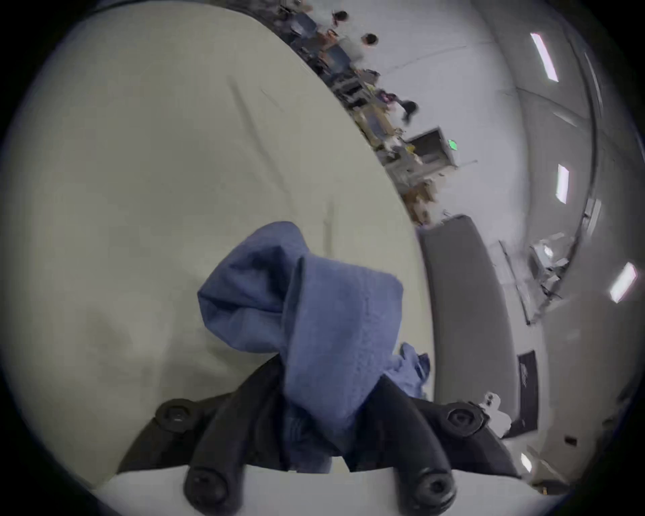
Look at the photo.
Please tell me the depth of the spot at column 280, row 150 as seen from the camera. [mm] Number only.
297
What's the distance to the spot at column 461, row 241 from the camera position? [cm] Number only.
118.4
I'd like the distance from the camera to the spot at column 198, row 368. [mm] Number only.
126
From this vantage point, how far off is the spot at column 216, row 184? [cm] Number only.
18.6
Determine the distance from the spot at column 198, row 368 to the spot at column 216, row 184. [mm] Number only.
190
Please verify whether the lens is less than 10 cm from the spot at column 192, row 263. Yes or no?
no
